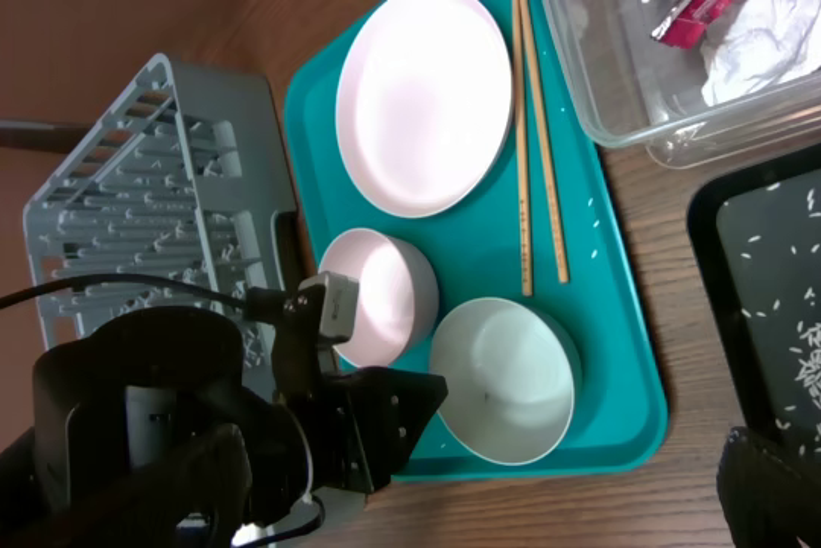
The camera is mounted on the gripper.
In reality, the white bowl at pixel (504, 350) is 11.0cm wide.
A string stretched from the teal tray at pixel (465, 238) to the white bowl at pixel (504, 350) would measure 9.7cm.
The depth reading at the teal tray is 41.0cm.
